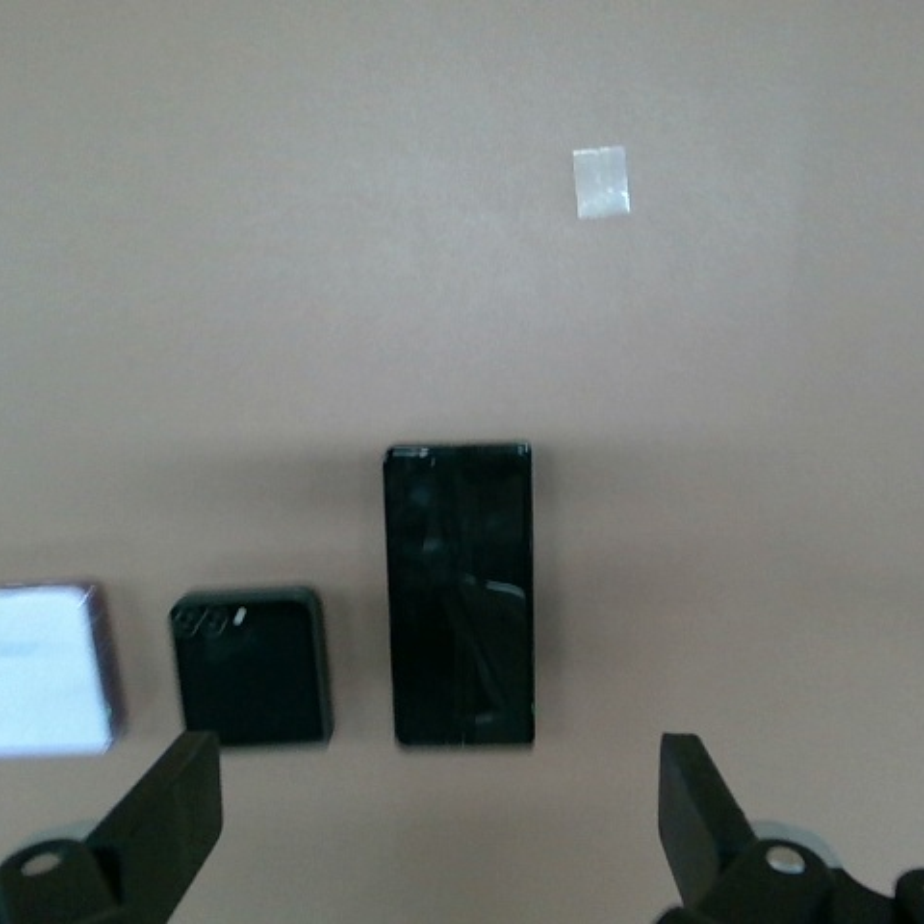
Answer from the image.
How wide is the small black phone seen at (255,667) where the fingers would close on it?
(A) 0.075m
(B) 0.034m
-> A
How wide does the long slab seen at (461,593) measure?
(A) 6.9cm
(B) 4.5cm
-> A
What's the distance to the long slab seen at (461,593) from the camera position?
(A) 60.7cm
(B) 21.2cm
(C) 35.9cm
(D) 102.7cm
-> C
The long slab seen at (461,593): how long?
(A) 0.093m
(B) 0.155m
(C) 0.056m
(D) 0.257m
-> B
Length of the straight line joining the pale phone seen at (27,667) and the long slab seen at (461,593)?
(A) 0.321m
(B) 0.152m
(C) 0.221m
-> C
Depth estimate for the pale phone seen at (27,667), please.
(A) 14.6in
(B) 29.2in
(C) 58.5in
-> A
